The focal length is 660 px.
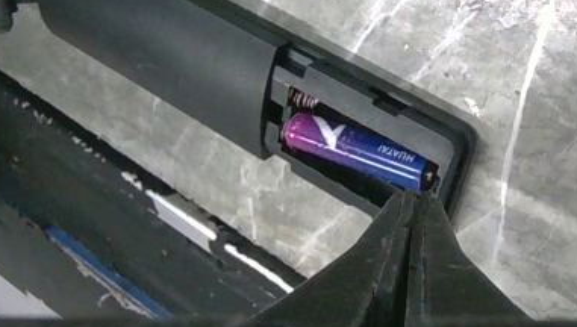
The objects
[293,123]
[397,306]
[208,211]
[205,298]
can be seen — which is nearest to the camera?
[397,306]

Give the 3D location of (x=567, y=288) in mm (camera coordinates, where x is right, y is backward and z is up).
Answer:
(70, -158, -32)

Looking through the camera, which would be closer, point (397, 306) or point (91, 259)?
point (397, 306)

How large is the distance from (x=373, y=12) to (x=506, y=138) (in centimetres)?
4.5

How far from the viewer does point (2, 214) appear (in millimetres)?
349

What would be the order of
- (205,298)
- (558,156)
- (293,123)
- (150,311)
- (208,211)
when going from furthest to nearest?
(150,311)
(205,298)
(208,211)
(293,123)
(558,156)

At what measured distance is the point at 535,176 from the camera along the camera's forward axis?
0.15 metres

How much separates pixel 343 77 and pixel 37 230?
0.21 meters

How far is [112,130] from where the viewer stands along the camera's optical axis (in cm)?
26.4

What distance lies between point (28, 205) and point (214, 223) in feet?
0.40

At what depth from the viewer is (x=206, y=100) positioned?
197mm

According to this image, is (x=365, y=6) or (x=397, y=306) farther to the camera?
(x=365, y=6)

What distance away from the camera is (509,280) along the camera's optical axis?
0.555 ft

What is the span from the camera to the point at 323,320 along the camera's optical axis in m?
0.08

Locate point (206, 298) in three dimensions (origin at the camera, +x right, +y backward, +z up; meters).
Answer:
(-0.030, -0.272, -0.052)

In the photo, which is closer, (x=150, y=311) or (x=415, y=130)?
(x=415, y=130)

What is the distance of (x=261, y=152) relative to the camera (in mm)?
194

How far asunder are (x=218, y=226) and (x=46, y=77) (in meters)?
0.09

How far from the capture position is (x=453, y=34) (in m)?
0.15

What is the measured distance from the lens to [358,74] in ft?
0.56

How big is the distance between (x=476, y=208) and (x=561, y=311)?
3.5 centimetres

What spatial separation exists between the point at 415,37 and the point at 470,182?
40mm

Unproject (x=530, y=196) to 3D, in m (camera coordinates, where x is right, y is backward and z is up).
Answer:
(0.059, -0.153, -0.008)
